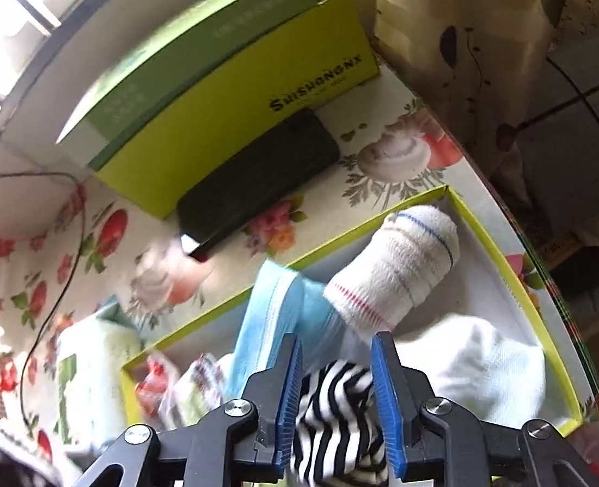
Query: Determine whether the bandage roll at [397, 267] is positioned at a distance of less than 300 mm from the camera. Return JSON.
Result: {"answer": true}
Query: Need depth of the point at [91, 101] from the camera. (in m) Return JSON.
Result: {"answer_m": 0.232}
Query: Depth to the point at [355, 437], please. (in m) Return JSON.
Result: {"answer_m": 0.146}
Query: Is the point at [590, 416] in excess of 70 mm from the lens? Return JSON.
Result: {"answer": true}
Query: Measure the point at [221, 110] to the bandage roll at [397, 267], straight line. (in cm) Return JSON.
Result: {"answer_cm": 20.4}
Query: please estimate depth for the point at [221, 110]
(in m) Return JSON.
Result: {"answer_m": 0.268}
